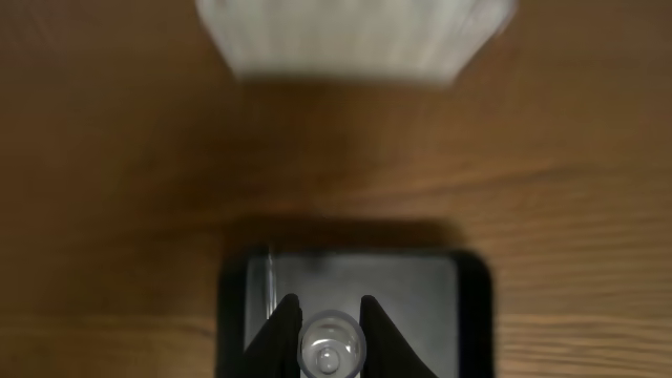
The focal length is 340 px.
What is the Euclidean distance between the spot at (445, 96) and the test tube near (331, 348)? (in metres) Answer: 0.264 metres
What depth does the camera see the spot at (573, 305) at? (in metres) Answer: 0.274 metres
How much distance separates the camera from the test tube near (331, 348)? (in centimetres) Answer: 8.4 centimetres
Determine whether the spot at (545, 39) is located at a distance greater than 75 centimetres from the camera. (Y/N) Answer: N
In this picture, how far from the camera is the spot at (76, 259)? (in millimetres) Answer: 267 millimetres
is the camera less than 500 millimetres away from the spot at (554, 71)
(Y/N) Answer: Y
